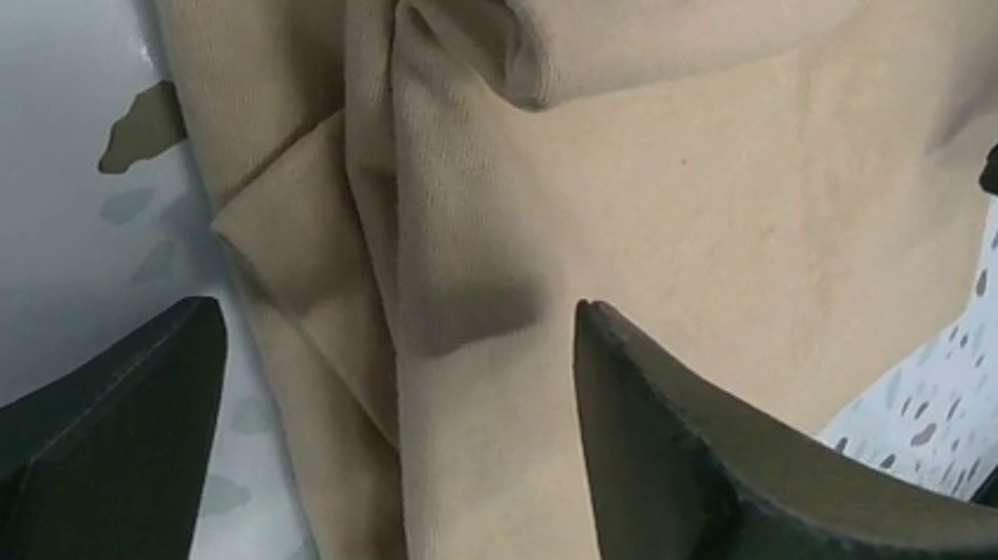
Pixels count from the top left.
How far sideways must you move the gripper to be aligned with the tan cloth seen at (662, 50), in centimeters? Just the number. Use signs: + is right.
3.9
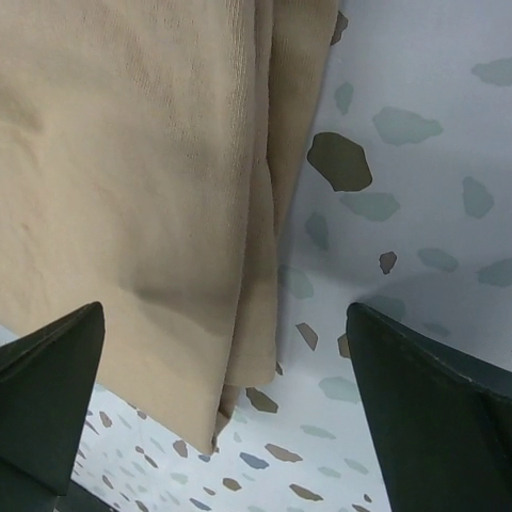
How far sideways must you move the gripper to be aligned with the tan cloth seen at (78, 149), in centimeters? Just the number. Positive means right.
-4.7
